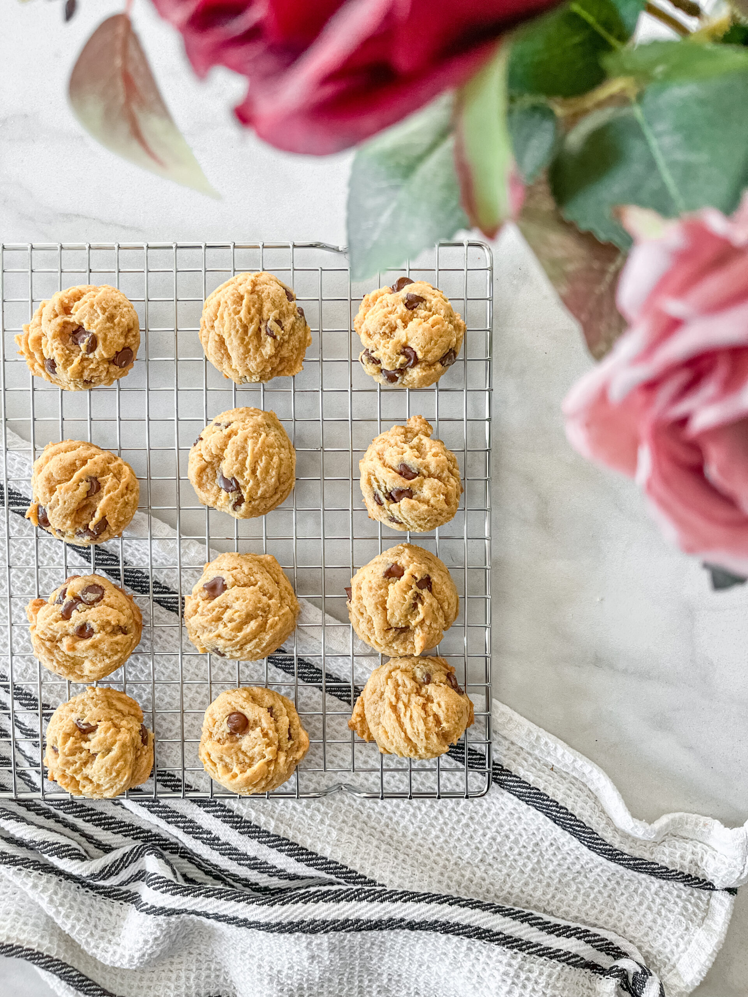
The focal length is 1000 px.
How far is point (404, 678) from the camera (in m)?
0.47
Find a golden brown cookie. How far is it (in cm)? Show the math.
Position in the image: (82, 338)
Endpoints: (23, 356), (137, 321)
Size in the image = √((137 − 23)² + (356 − 321)²) = 119 px
True size ≈ 5.5 cm
Depth = focal length × true size ÷ size in the image = 1000 × 5.5 ÷ 119 = 46.2 cm
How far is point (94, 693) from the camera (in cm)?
48.3
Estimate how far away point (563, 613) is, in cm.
49.9
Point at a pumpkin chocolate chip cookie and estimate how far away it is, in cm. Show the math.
Position in the image: (412, 708)
Endpoints: (352, 714), (472, 704)
Size in the image = √((472 − 352)² + (714 − 704)²) = 120 px
True size ≈ 5.6 cm
Depth = focal length × true size ÷ size in the image = 1000 × 5.6 ÷ 120 = 46.7 cm
